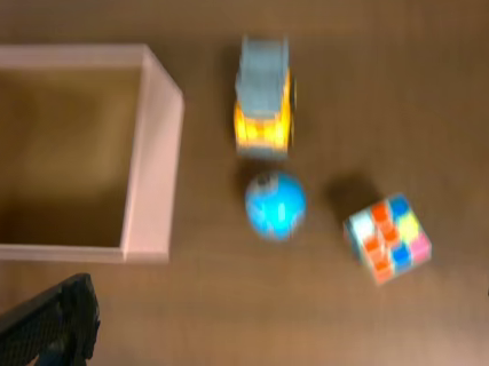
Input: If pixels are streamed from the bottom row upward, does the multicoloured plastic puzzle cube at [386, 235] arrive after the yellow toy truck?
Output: no
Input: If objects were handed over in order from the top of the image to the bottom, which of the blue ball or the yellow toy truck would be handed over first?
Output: the yellow toy truck
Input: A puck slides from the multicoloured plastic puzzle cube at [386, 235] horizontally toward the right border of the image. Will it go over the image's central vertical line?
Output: no
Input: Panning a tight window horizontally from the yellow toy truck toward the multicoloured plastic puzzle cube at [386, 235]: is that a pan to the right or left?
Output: right
